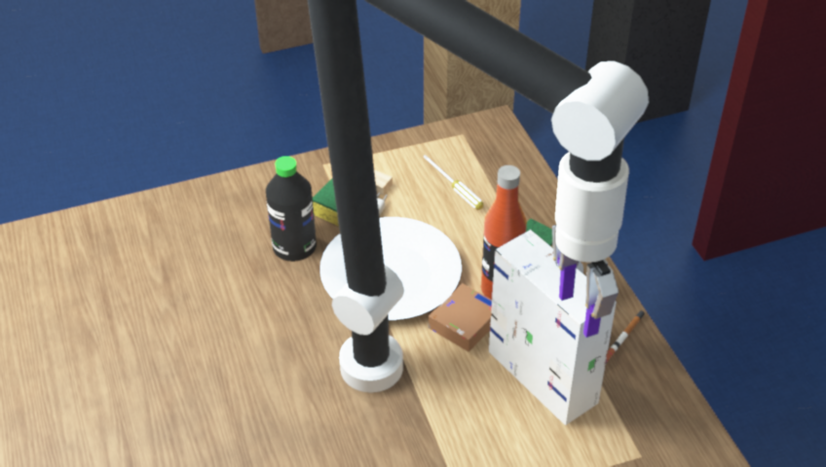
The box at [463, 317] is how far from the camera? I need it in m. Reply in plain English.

The photo places the box at [463, 317] at a depth of 1.69 metres.

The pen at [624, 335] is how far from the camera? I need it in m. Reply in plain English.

The photo places the pen at [624, 335] at a depth of 1.69 metres.

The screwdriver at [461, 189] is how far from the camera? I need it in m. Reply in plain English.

The photo places the screwdriver at [461, 189] at a depth of 1.90 metres.

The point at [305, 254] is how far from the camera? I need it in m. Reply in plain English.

The photo places the point at [305, 254] at a depth of 1.81 metres.

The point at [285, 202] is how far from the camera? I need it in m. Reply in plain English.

The photo places the point at [285, 202] at a depth of 1.73 metres.

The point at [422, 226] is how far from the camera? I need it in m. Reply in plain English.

The photo places the point at [422, 226] at a depth of 1.84 metres.

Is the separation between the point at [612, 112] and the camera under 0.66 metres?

nope

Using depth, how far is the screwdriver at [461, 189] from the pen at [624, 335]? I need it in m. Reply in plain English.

Straight-line distance, the screwdriver at [461, 189] to the pen at [624, 335]: 0.38 metres.

